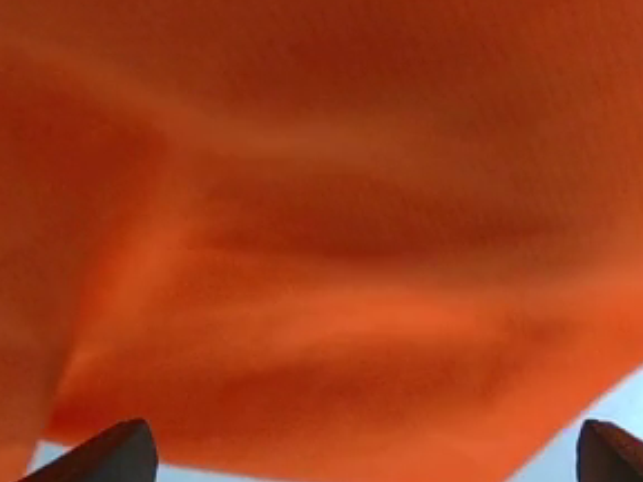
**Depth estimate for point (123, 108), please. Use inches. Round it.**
Approximately 4 inches.

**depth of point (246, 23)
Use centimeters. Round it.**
Approximately 10 centimeters.

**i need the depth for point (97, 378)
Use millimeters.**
Approximately 153 millimeters.

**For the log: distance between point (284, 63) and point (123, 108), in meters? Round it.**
Approximately 0.02 meters.

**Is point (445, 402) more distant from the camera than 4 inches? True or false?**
True.

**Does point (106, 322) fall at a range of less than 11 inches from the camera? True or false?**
True.

